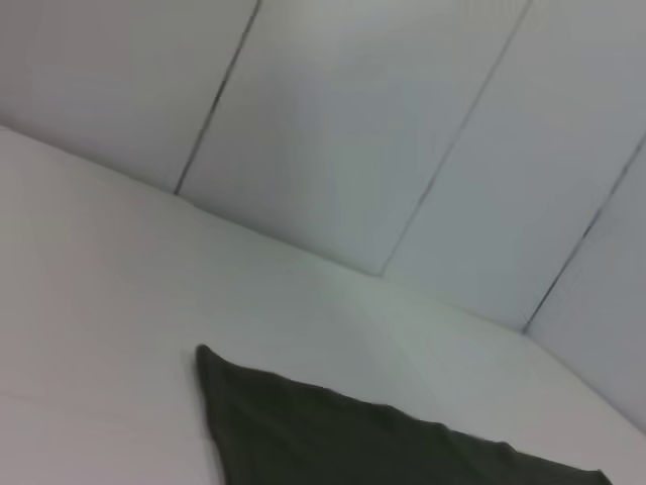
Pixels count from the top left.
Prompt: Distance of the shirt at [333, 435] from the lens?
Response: 20.1 in

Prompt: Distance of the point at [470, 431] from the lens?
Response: 26.3 in

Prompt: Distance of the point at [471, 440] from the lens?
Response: 25.4 in

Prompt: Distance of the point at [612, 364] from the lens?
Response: 43.9 in

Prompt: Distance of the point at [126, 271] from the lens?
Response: 24.3 in

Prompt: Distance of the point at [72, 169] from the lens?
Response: 33.0 in

